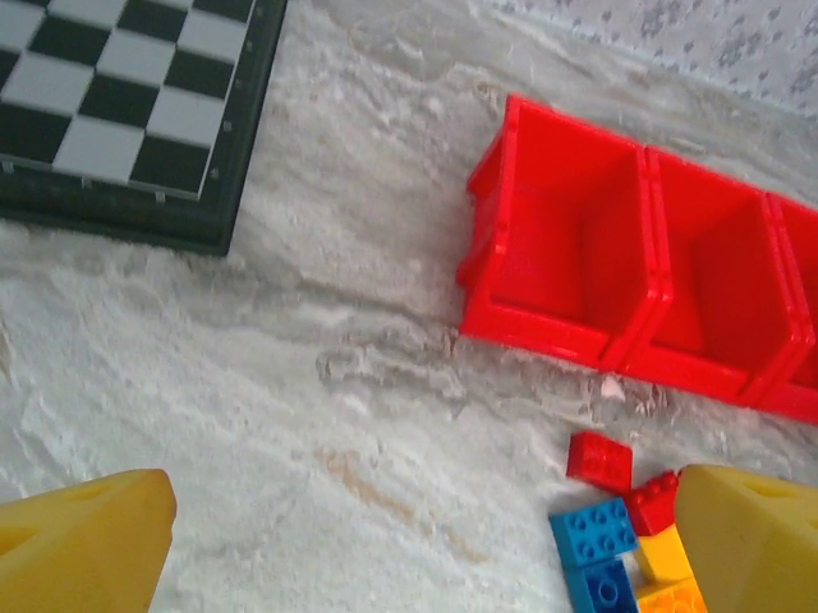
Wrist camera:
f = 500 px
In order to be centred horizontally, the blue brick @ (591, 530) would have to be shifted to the left.
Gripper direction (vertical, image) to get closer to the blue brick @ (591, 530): down.
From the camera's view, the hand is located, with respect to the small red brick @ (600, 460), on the left.
